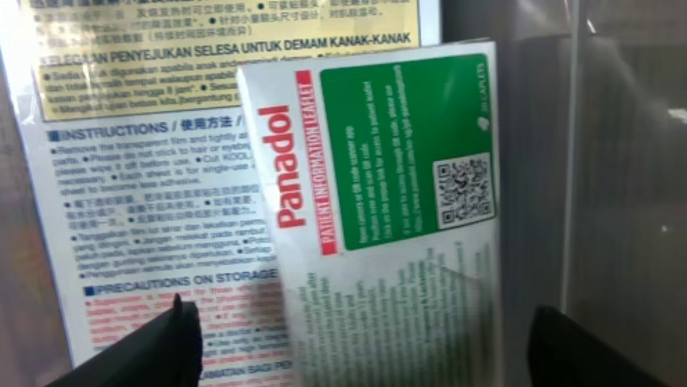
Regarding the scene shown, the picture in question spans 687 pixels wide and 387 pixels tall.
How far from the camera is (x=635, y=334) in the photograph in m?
0.18

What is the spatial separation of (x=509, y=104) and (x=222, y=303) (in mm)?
112

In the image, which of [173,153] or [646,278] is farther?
[646,278]

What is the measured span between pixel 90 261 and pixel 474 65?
8.4 centimetres

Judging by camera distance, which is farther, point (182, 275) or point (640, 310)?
point (640, 310)

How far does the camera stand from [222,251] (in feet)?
0.32

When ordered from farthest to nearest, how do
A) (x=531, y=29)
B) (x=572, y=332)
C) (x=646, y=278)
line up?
(x=646, y=278) > (x=531, y=29) > (x=572, y=332)

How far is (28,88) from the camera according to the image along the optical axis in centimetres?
8.4

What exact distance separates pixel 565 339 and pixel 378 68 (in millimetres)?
57

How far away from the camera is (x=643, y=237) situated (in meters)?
0.17

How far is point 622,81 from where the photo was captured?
0.15m

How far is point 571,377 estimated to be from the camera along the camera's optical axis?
0.08m

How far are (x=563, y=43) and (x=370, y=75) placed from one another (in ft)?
0.36

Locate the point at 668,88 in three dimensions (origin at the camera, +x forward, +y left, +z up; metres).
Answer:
(0.158, -0.120, 0.039)

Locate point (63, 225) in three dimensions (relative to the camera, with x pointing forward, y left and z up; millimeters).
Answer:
(91, 55, -6)

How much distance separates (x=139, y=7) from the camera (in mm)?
82

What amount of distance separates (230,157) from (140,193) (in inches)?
0.75

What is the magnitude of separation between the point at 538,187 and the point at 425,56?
10.8cm

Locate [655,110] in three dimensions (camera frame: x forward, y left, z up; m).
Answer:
(0.160, -0.116, 0.031)

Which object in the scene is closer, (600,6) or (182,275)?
(182,275)

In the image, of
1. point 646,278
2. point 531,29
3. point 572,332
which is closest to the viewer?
point 572,332

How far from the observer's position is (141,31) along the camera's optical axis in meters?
0.08

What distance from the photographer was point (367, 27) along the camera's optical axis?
0.09 metres
